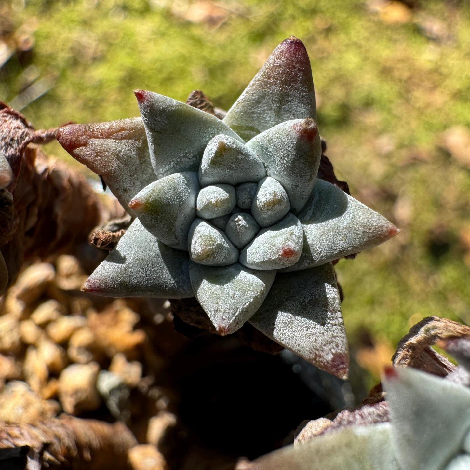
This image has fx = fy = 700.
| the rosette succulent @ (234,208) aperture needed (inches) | 2 |
